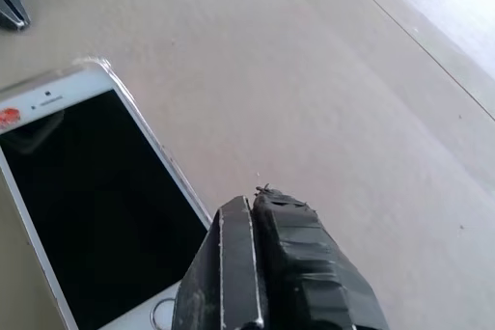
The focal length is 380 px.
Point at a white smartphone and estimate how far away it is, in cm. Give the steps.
Pixel: (116, 223)
Endpoints: (33, 247), (185, 181)
Size in pixels = √((185 - 33)² + (247 - 181)²) = 166 px
True size ≈ 6.3 cm
Depth = focal length · true size / size in pixels = 380 · 6.3 / 166 = 14.4 cm
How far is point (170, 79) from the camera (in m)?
0.184
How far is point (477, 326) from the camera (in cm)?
14.4
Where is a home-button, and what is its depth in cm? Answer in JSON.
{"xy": [163, 311], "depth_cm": 13.4}
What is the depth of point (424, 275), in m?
0.151
